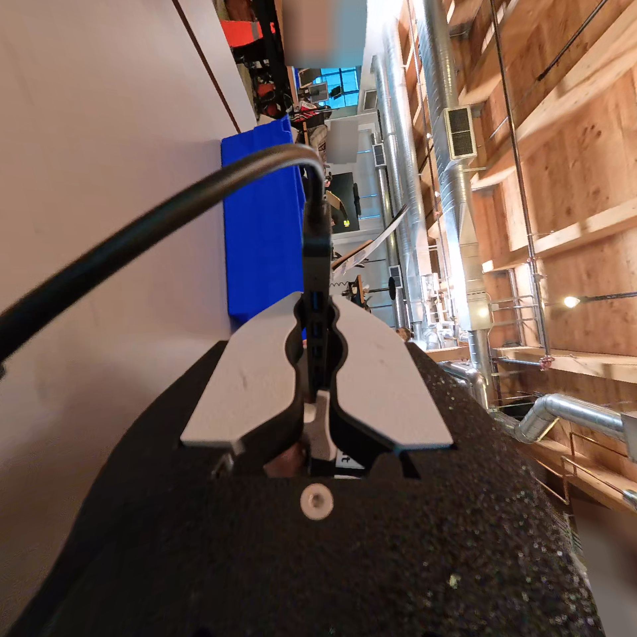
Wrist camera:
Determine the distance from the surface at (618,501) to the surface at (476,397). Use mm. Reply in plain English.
The straight-line distance between the surface at (618,501) and the surface at (476,397) is 1394 millimetres.
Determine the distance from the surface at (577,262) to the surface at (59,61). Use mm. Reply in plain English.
The straight-line distance between the surface at (577,262) and the surface at (59,61) is 3994 millimetres.
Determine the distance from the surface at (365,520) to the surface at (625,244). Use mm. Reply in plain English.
The straight-line distance between the surface at (365,520) and the surface at (625,244) is 3630 millimetres.
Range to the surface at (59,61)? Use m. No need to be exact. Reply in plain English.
The depth of the surface at (59,61) is 0.14 metres.
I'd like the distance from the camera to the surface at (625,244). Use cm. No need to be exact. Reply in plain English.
The camera sees the surface at (625,244) at a depth of 236 centimetres.
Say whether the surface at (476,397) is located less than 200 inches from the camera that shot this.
yes
